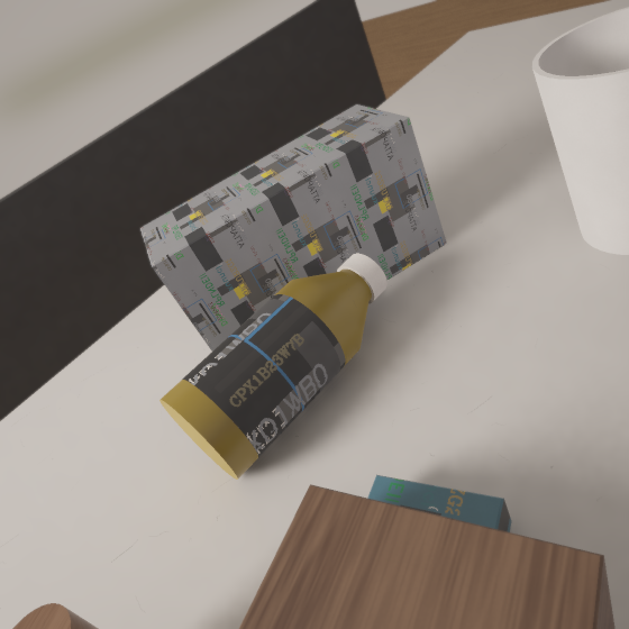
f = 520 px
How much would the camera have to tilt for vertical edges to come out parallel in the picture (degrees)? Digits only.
34

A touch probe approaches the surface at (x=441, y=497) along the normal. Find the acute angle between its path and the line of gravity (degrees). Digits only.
0

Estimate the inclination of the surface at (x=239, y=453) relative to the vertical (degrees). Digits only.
3

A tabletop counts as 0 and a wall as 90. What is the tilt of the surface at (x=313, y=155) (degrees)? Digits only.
0

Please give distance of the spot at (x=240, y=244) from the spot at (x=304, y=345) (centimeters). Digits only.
8

